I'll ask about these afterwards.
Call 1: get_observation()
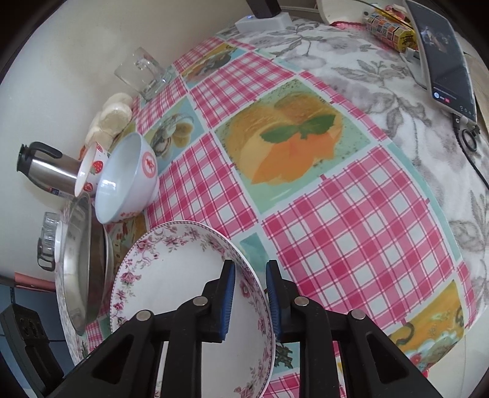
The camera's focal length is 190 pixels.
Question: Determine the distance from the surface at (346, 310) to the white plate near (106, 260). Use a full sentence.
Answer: Going straight from the surface at (346, 310) to the white plate near (106, 260) covers 268 mm.

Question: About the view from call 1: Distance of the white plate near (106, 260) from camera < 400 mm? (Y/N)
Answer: Y.

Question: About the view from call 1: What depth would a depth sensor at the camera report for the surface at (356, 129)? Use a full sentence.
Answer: As far as I can tell, the surface at (356, 129) is 130 mm from the camera.

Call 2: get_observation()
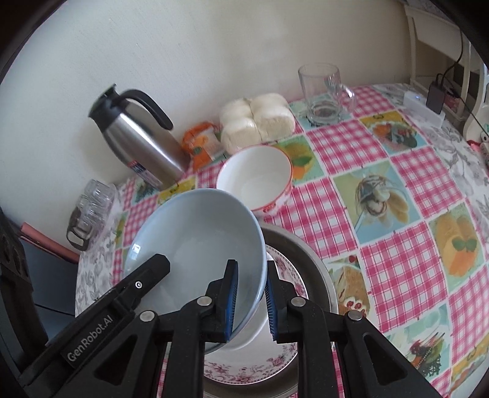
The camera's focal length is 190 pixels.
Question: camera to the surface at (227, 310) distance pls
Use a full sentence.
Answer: From the viewpoint of this photo, the surface at (227, 310) is 75 mm away.

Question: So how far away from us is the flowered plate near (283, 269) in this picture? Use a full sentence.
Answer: From the lens, the flowered plate near (283, 269) is about 207 mm away.

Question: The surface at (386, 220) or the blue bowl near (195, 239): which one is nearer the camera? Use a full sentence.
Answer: Comparing how far the surface at (386, 220) and the blue bowl near (195, 239) are from the camera, the nearer is the blue bowl near (195, 239).

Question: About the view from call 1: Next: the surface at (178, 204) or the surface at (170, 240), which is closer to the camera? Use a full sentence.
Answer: Of the surface at (178, 204) and the surface at (170, 240), nearest the camera position is the surface at (170, 240).

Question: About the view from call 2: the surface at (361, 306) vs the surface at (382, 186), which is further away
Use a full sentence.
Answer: For the surface at (361, 306) versus the surface at (382, 186), the deeper object is the surface at (382, 186).

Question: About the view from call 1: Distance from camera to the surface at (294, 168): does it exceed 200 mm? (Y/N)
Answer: N.

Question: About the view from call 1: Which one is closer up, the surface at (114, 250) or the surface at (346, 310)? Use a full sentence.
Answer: Between the surface at (114, 250) and the surface at (346, 310), the one that comes first in depth is the surface at (346, 310).

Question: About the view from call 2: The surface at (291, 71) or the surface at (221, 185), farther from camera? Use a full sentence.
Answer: From the camera's viewpoint, the farther of the surface at (291, 71) and the surface at (221, 185) is the surface at (291, 71).

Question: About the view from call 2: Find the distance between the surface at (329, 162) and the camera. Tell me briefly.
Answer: The depth of the surface at (329, 162) is 288 mm.

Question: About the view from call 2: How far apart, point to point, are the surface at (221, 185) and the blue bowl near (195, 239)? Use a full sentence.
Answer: A straight line from the surface at (221, 185) to the blue bowl near (195, 239) would be 142 mm long.

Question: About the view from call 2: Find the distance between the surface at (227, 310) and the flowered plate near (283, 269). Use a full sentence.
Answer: distance from the surface at (227, 310) to the flowered plate near (283, 269) is roughly 143 mm

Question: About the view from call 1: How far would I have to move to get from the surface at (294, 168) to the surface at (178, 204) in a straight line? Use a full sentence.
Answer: Going straight from the surface at (294, 168) to the surface at (178, 204) covers 123 mm.

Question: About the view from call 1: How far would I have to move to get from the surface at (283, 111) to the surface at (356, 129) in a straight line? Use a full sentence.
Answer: From the surface at (283, 111) to the surface at (356, 129) it is 73 mm.

